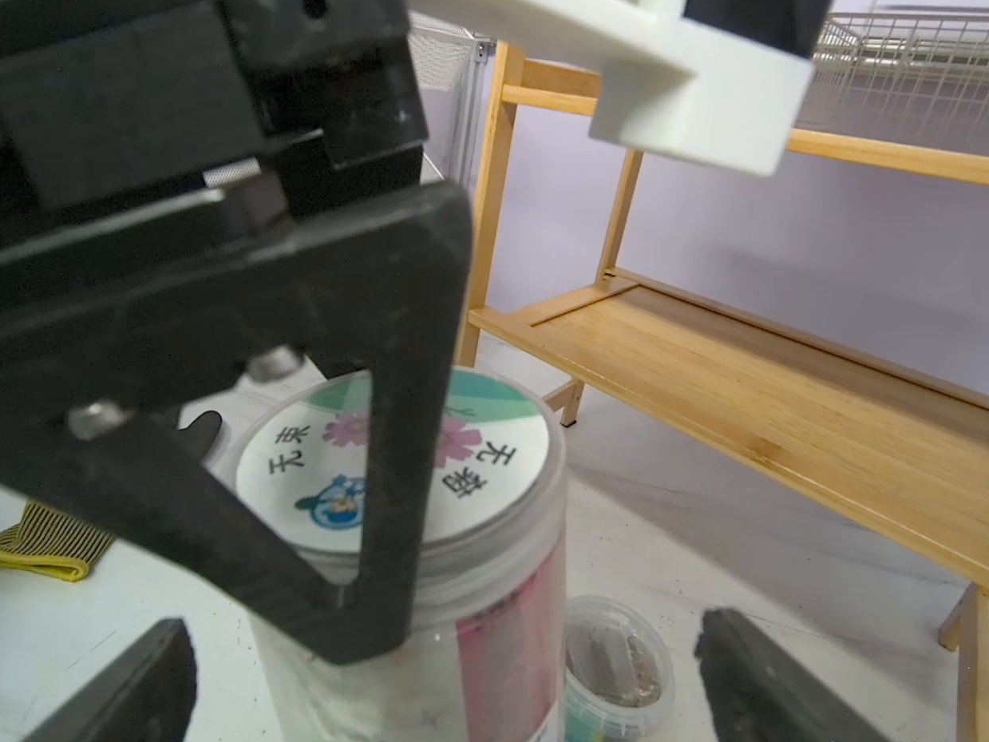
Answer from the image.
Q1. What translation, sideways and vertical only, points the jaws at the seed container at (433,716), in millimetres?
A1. 3 mm left / 25 mm down.

